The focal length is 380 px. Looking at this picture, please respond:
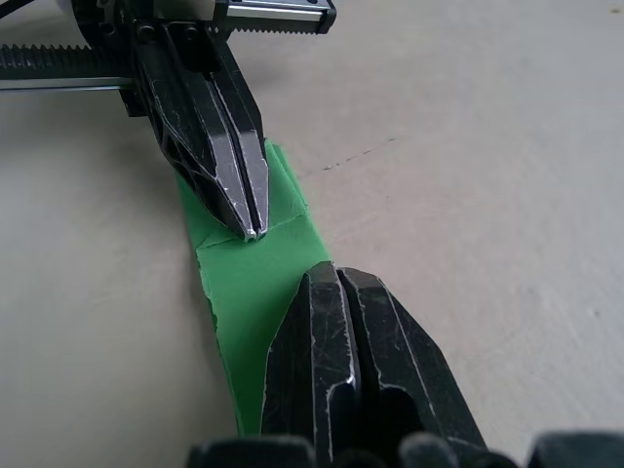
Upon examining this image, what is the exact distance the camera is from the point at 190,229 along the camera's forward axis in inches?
4.78

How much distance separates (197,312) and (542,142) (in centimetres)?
14.4

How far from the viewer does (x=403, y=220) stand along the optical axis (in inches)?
5.10

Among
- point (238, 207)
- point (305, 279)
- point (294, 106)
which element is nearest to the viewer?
point (305, 279)

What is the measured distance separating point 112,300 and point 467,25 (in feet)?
0.689

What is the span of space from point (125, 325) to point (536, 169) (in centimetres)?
15.2

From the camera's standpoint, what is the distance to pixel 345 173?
141mm

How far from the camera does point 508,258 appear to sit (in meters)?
0.121

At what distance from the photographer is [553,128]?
0.156m

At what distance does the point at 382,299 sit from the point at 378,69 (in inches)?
5.36

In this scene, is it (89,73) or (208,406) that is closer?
(208,406)

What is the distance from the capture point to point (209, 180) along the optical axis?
0.108m

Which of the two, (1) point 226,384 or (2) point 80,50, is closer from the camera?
(1) point 226,384

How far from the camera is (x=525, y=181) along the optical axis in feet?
0.459

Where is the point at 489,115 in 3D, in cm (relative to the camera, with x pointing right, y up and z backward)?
(7.5, 4.9, -16.0)

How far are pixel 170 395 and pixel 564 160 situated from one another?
158 millimetres

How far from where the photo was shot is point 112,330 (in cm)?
10.9

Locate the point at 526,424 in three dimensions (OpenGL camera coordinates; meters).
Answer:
(0.053, -0.048, -0.093)

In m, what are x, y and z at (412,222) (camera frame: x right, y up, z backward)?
(0.034, 0.003, -0.129)

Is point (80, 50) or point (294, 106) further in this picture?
point (294, 106)

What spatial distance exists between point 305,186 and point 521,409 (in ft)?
0.303

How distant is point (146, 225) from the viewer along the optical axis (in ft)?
0.417

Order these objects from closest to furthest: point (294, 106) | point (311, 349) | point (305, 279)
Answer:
point (311, 349) → point (305, 279) → point (294, 106)
